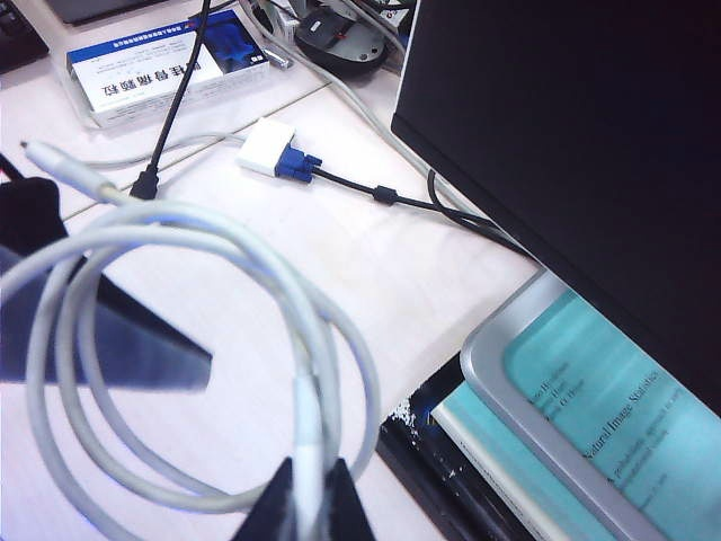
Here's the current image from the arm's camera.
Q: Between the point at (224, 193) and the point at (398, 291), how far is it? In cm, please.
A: About 19.6 centimeters
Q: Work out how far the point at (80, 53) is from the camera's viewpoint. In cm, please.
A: About 54.2 centimeters
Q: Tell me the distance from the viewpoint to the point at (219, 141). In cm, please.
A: About 53.6 centimeters
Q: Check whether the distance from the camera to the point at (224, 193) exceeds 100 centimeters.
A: No
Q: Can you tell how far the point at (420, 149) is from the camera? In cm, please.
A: About 31.2 centimeters
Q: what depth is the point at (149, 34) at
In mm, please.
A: About 568 millimeters
